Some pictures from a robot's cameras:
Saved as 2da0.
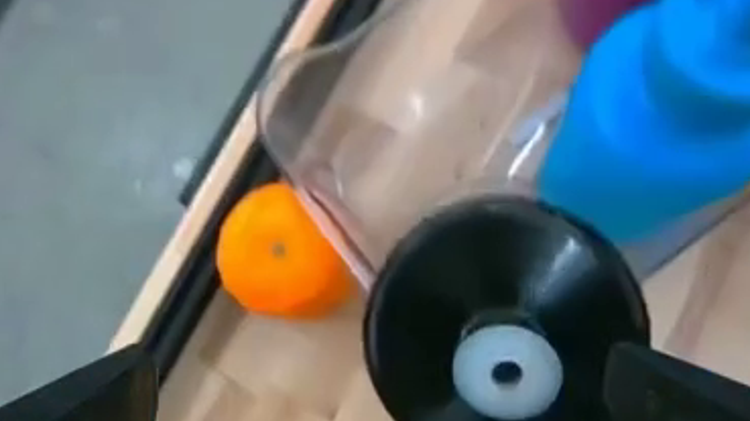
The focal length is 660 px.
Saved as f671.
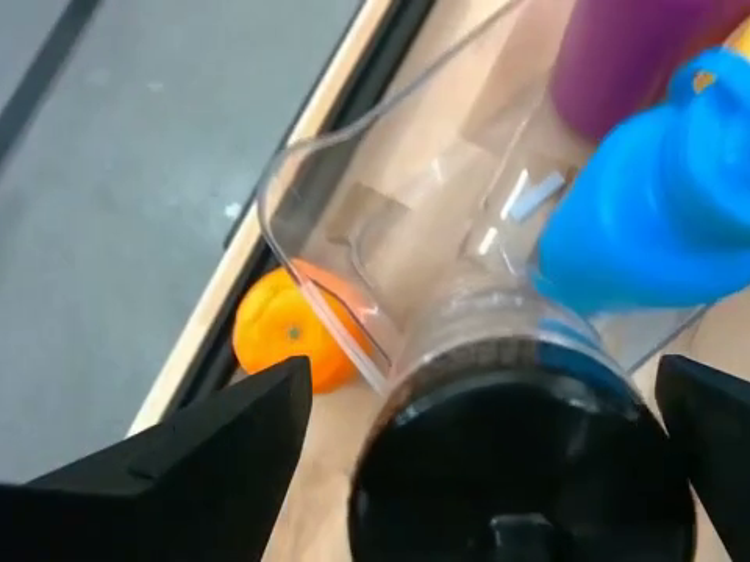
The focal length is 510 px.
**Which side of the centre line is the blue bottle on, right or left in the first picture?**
Right

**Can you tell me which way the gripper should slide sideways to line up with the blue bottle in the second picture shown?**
Right

